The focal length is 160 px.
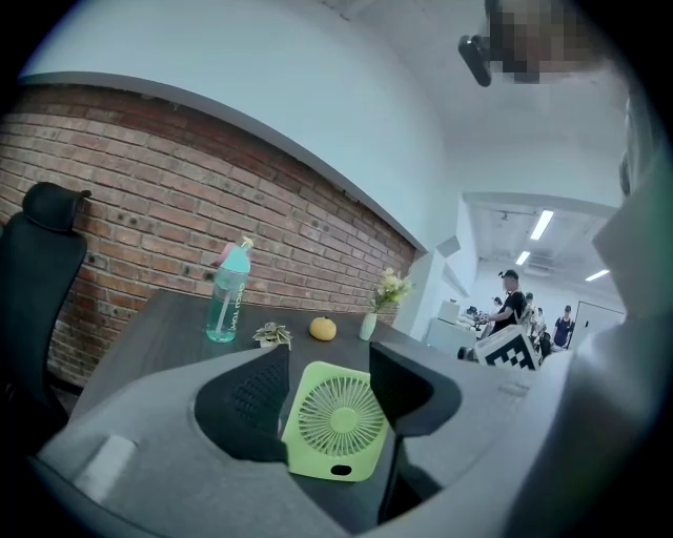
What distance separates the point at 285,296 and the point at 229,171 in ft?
1.978

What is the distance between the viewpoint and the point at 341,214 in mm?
868

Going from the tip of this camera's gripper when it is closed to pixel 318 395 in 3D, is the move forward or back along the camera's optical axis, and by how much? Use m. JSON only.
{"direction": "forward", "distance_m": 0.058}

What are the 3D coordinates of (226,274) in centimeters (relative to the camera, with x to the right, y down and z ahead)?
(-25.0, 1.9, 32.7)

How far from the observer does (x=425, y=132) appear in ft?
3.600

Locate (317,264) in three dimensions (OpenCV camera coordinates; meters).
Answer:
(-0.092, -0.012, 0.833)

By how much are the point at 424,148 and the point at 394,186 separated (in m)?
0.697

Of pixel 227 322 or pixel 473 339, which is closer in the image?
pixel 227 322

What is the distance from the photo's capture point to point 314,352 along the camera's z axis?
1.519 feet

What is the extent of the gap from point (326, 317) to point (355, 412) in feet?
1.410

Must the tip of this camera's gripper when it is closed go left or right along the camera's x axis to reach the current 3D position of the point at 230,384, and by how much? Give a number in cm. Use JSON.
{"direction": "left", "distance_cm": 4.8}

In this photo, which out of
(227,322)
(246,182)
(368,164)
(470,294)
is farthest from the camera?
(470,294)

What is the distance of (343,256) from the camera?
3.065 ft

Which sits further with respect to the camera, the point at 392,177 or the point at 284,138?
the point at 392,177

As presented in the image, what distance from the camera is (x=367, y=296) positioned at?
3.759 ft

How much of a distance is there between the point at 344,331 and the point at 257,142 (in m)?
0.924

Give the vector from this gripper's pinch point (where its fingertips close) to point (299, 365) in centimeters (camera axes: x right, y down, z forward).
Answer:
(-10.1, 20.8, 26.6)

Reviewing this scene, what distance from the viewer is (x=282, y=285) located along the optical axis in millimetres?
733

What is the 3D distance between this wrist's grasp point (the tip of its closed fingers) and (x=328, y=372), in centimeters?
11.3

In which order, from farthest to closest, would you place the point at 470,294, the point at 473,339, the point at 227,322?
the point at 470,294 > the point at 473,339 > the point at 227,322

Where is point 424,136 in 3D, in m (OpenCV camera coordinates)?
(0.815, -1.188, 1.086)

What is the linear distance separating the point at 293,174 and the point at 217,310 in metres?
0.633

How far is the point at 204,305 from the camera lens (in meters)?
0.475

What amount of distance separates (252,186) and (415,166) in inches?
45.90

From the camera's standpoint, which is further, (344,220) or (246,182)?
(344,220)

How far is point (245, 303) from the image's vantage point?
637 mm

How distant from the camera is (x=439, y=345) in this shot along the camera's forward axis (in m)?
1.754
